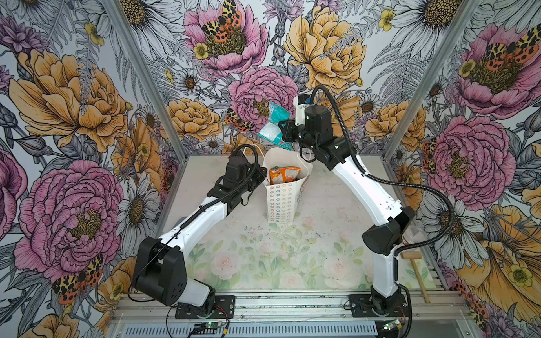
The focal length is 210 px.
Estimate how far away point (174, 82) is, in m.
0.95
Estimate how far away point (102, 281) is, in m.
0.70
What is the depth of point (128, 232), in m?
0.82
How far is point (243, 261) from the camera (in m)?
0.86
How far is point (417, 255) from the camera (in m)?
0.87
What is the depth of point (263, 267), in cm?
84.5
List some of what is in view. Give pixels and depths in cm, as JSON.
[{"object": "small green circuit board", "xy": [215, 325], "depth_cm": 72.0}, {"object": "aluminium front rail", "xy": [243, 316], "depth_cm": 74.8}]
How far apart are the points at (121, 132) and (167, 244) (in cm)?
56.8
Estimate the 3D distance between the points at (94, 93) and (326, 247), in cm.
98.2
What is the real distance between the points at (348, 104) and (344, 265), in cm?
72.5
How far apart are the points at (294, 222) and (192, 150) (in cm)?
73.8
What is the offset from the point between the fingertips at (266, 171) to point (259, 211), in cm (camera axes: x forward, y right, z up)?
16.1, -4.3, -18.8
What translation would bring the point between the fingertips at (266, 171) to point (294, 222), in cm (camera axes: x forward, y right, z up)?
12.7, 11.9, -22.8
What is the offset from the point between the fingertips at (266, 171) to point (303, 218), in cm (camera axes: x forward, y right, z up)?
13.9, 16.0, -21.6
